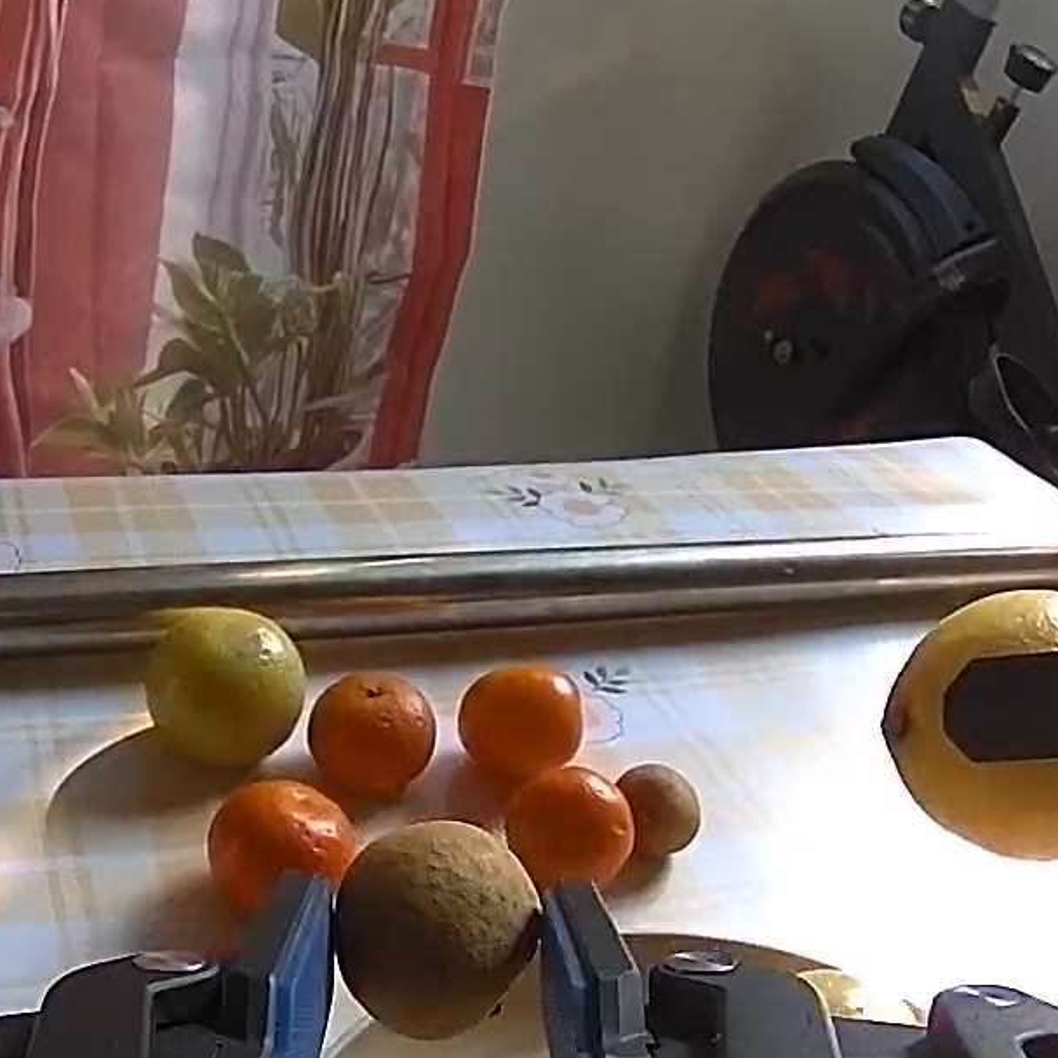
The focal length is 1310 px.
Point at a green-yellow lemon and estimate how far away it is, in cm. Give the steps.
Position in the image: (223, 686)
Opposite edges: (210, 772), (238, 609)
Span in pixels = √((238 - 210)² + (772 - 609)²) = 165 px
Physical span ≈ 4.8 cm
Distance from the camera = focal length · physical span / span in pixels = 1310 · 4.8 / 165 = 38.1 cm
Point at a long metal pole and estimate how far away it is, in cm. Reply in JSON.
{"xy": [107, 604], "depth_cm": 41.2}
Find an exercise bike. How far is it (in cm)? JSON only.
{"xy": [1029, 291], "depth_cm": 116.5}
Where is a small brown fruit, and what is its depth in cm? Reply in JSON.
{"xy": [658, 813], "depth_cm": 37.1}
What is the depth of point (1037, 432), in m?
0.927
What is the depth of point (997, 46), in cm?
134.0
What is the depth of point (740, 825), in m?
0.399
